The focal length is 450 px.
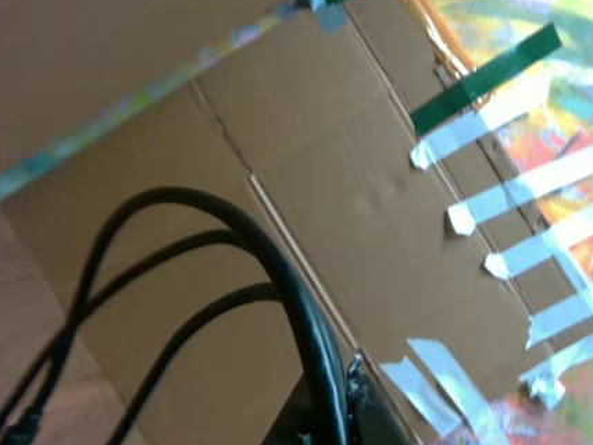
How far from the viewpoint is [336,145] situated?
0.85m

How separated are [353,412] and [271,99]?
837mm

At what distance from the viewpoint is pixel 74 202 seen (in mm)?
903

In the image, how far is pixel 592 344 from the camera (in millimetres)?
779

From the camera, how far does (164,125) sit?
886 mm

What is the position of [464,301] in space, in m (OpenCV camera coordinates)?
(0.314, 0.147, 0.812)

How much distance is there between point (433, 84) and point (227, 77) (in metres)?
0.39

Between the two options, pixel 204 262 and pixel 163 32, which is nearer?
pixel 163 32

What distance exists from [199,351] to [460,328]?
1.616ft

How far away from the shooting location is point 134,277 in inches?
35.00

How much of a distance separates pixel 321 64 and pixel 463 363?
0.62 m

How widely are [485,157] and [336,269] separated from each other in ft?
1.14

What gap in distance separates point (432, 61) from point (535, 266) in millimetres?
430

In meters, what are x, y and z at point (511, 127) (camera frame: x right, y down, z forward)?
(0.405, -0.180, 0.814)

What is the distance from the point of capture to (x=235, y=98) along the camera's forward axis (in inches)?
34.35

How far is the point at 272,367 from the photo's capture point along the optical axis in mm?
853

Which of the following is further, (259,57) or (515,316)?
(259,57)

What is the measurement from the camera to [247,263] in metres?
0.86

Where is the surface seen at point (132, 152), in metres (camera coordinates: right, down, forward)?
(-0.307, -0.132, 0.891)

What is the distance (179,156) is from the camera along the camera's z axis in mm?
881

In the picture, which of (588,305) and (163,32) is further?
(588,305)
